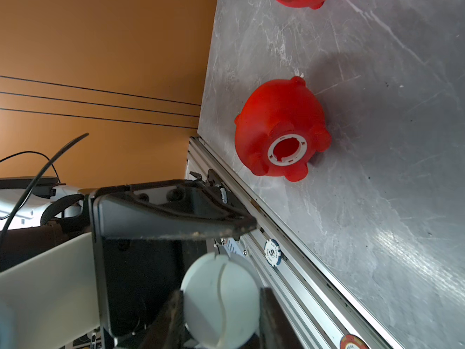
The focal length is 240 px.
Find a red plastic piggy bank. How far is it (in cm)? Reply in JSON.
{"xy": [283, 134], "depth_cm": 25.0}
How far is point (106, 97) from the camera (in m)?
0.653
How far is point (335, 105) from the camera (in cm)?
28.5
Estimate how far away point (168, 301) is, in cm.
8.5
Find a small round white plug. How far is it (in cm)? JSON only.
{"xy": [221, 308], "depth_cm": 9.3}
